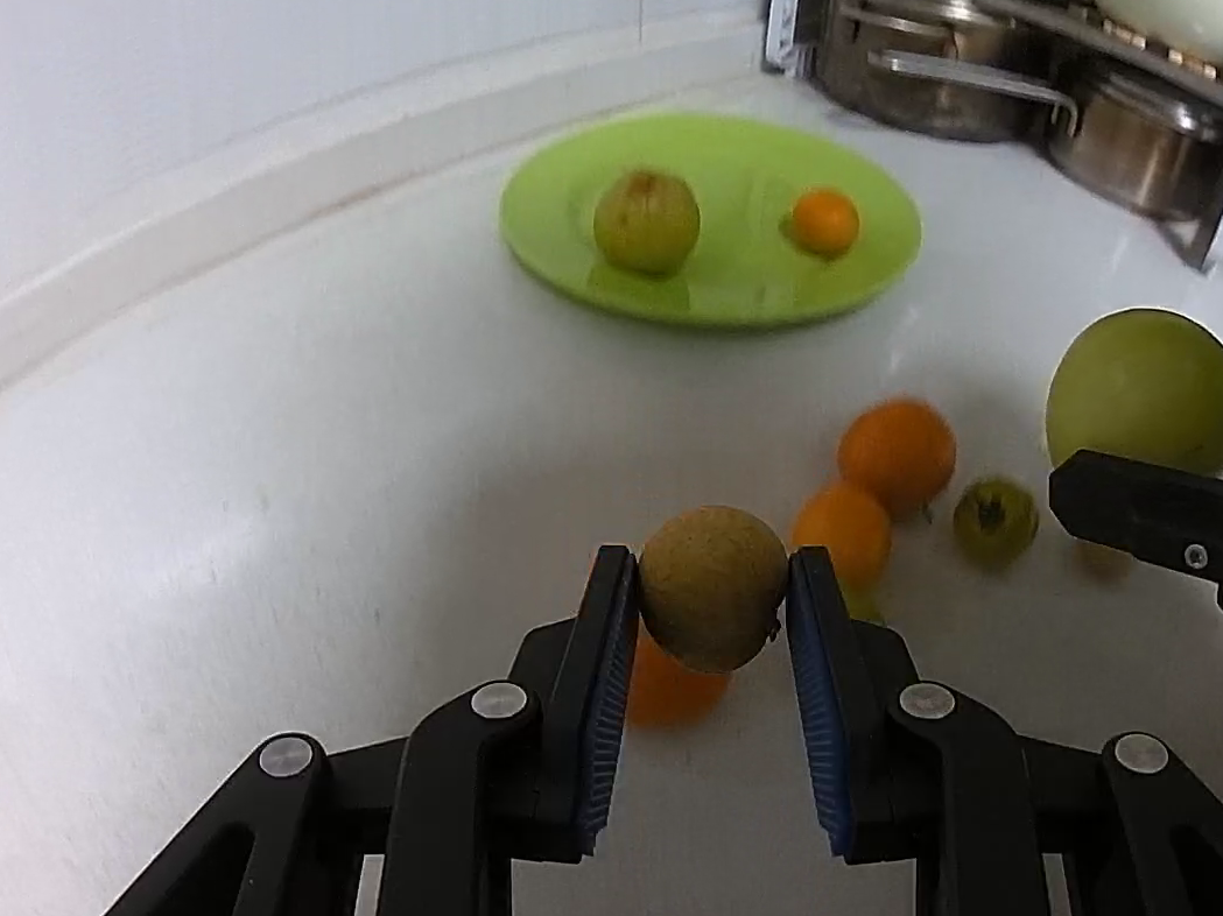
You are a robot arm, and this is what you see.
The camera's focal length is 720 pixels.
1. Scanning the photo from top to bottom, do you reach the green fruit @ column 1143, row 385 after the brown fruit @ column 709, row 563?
No
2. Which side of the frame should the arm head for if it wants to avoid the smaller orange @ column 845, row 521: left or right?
Left
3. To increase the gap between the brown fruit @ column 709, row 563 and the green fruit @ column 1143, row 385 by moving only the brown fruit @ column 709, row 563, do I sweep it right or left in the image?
Left
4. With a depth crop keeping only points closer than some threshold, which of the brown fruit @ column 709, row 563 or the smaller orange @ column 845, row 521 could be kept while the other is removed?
The brown fruit
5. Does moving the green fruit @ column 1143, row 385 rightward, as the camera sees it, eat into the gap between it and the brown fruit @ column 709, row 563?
No
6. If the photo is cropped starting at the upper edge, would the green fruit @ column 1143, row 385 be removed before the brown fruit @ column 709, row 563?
Yes
